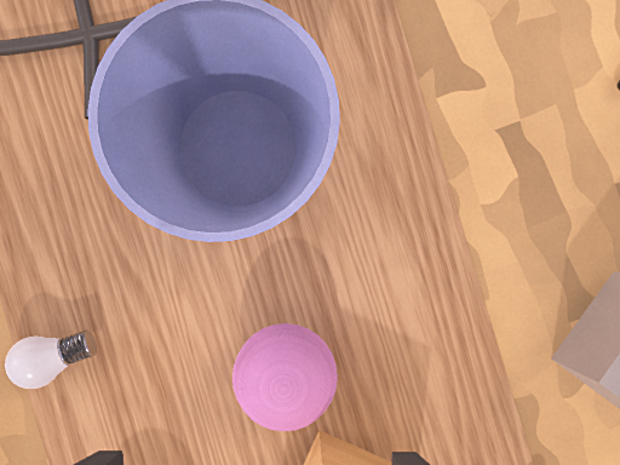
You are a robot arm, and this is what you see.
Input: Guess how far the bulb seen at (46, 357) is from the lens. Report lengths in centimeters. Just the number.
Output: 25.1
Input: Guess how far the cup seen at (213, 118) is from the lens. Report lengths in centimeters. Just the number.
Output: 26.7
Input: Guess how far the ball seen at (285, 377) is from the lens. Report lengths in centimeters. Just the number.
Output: 22.8
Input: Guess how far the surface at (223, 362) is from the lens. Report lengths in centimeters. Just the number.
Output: 27.0
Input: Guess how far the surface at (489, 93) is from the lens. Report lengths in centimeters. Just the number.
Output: 27.4
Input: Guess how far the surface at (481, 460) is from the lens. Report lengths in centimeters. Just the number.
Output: 27.1
